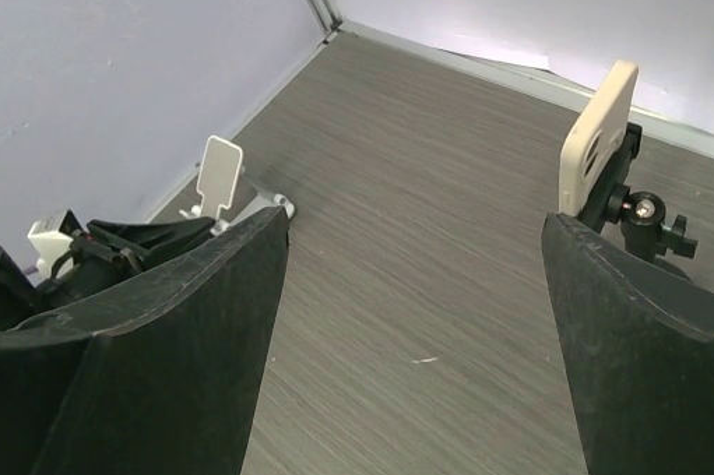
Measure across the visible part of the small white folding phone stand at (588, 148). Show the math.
Real size ~ 8.9 cm
Edges: (559, 199), (637, 66)
Size in the image = sqrt((637 - 559)**2 + (199 - 66)**2) = 154 px
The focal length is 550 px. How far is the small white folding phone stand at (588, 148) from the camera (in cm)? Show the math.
Distance from the camera = focal length * real size / size in the image = 550 * 8.9 / 154 = 31.8 cm
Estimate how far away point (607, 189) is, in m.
0.35
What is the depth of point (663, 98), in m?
0.61
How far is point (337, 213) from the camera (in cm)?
64.0
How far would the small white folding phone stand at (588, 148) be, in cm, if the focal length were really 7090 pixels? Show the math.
Distance from the camera = focal length * real size / size in the image = 7090 * 8.9 / 154 = 409.7 cm
